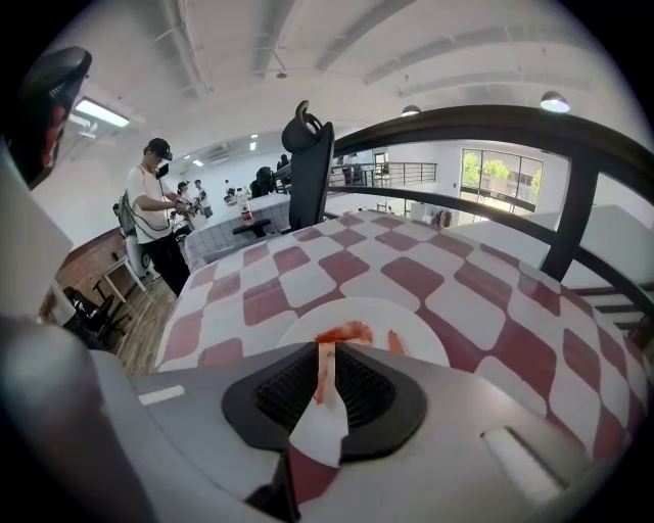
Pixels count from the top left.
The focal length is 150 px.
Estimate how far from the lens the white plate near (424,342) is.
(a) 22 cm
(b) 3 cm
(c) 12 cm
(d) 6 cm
c
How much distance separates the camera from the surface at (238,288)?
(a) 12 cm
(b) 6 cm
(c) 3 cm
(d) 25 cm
d
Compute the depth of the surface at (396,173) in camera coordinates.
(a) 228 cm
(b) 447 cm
b
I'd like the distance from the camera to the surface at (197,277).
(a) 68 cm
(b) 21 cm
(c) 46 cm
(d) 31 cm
d
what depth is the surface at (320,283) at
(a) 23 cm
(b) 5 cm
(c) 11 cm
a
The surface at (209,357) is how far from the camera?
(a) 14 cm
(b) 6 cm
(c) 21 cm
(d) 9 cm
a
